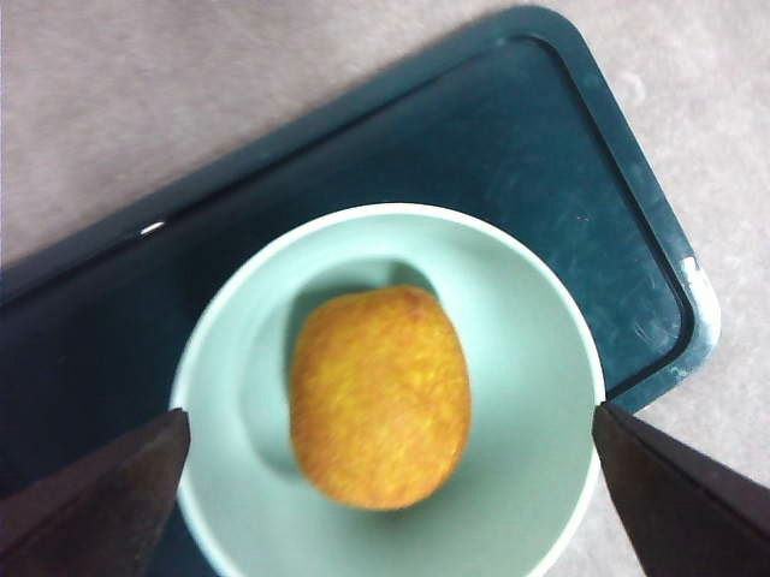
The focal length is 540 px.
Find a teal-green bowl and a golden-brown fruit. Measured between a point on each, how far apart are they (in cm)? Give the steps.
Teal-green bowl: pixel (516, 348), depth: about 18.7 cm
Golden-brown fruit: pixel (379, 397), depth: about 15.9 cm
Difference in the image plane: about 4.8 cm
Depth difference = 18.7 - 15.9 = 2.8 cm
Straight-line distance = sqrt(difference in the image plane^2 + depth difference^2) = sqrt(4.8^2 + 2.8^2) = 5.6 cm
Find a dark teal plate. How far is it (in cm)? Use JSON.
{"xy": [483, 158], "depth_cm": 21.7}
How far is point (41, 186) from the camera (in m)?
0.198
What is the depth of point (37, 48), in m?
0.199
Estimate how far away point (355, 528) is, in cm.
18.8
